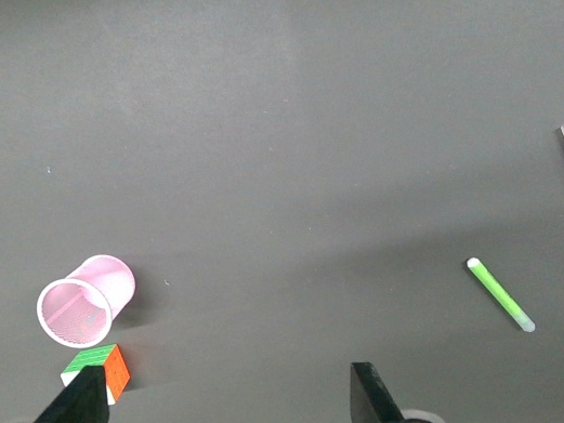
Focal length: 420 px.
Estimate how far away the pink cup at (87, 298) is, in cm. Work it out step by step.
True size ≈ 12.7 cm
Edges: (50, 336), (124, 263)
Size in the image = √((124 − 50)² + (336 − 263)²) = 104 px
Distance = focal length × true size ÷ size in the image = 420 × 12.7 ÷ 104 = 51.3 cm
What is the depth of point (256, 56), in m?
0.488
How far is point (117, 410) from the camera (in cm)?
64.5
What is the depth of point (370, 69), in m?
0.483
